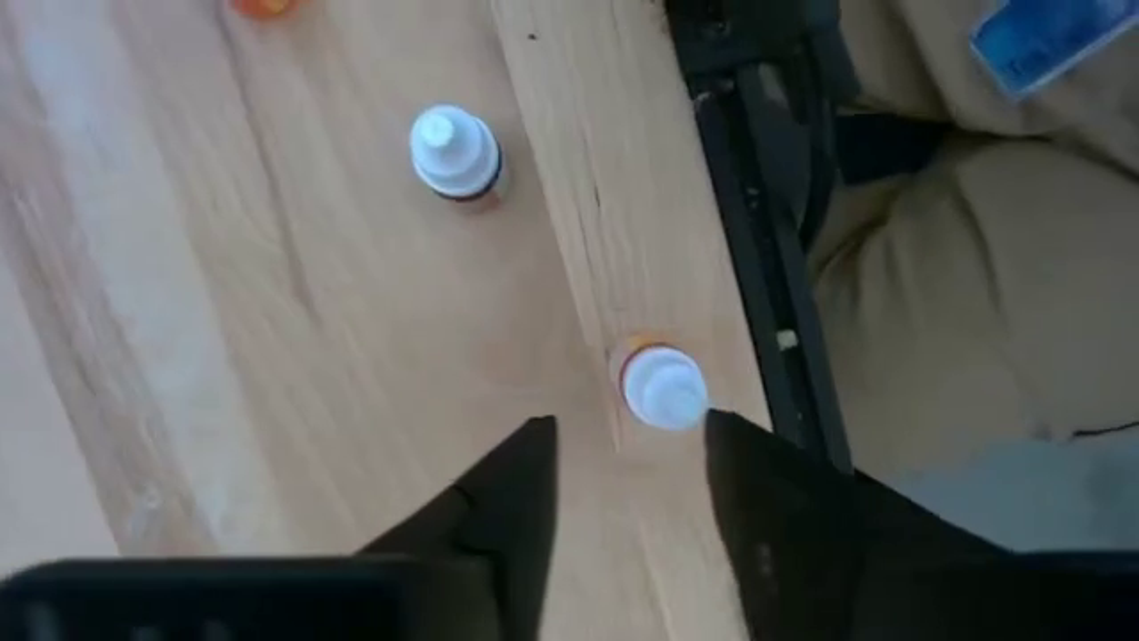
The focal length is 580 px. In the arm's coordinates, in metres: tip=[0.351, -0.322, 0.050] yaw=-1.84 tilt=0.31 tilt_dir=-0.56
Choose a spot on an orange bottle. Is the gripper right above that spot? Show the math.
Orange bottle: at (664, 385)
Spot straight below the gripper: (595, 386)
Offset right in the image ≈ 0.010 m
Offset up in the image ≈ 0.007 m
Image right, in the arm's axes = (cos(yaw), sin(yaw)) = (cos(-1.84), sin(-1.84)) = (-0.266, -0.964)
Image up, in the arm's axes = (-sin(yaw), cos(yaw)) = (0.964, -0.266)
Move = offset right * image right + offset up * image up = 0.010 * (-0.266, -0.964) + 0.007 * (0.964, -0.266) = (0.004, -0.012) m
Target = tip + move = (0.351, -0.322) + (0.004, -0.012) = (0.355, -0.334) m
Length of the move = sqrt(0.004^2 + (-0.012)^2) = 0.013 m
Lined up (within 0.02 m)? 0.013 < 0.02, so yes
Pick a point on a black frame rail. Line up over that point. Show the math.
Black frame rail: at (769, 283)
Spot straight below the gripper: (595, 386)
Offset right in the image ≈ 0.049 m
Offset up in the image ≈ 0.028 m
Image right, in the arm's axes = (cos(yaw), sin(yaw)) = (cos(-1.84), sin(-1.84)) = (-0.266, -0.964)
Image up, in the arm's axes = (-sin(yaw), cos(yaw)) = (0.964, -0.266)
Move = offset right * image right + offset up * image up = 0.049 * (-0.266, -0.964) + 0.028 * (0.964, -0.266) = (0.014, -0.055) m
Target = tip + move = (0.351, -0.322) + (0.014, -0.055) = (0.365, -0.377) m
Length of the move = sqrt(0.014^2 + (-0.055)^2) = 0.057 m
Lined up before moving (within 0.02 m)? 0.057 >= 0.02, so no
